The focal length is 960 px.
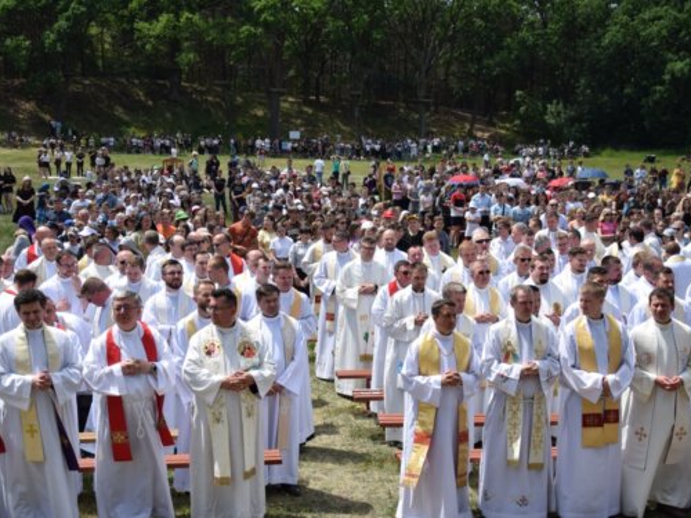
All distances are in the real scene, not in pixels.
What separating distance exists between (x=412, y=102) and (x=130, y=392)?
73333mm

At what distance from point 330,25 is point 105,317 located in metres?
60.3

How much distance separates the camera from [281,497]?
930 cm

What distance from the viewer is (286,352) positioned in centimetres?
917

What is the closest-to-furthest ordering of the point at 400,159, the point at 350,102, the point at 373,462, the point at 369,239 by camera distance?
the point at 373,462 → the point at 369,239 → the point at 400,159 → the point at 350,102

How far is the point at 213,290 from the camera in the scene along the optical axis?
8741 mm

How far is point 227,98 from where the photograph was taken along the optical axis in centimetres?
7085

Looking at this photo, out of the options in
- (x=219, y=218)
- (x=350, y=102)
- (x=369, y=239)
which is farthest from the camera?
(x=350, y=102)

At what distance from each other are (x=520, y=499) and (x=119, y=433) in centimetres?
353

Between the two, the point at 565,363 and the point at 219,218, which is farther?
the point at 219,218

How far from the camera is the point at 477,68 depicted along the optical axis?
74.7 metres

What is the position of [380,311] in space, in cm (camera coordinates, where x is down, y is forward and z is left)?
(60, 1097, -40)

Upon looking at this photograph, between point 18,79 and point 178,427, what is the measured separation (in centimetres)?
6190

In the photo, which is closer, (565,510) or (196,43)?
(565,510)

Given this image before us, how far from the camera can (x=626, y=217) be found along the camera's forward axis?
22.1m

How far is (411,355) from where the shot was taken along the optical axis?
326 inches

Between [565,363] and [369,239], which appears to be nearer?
[565,363]

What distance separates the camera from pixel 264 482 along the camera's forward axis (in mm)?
8803

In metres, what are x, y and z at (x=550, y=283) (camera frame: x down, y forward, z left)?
(0.30, 11.75, -2.52)

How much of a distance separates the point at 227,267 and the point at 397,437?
2.76 m

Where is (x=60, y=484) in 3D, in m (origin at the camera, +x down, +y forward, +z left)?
(1.88, 8.05, 2.37)

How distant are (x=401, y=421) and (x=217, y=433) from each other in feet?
7.28

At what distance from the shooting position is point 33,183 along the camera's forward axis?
1520 inches
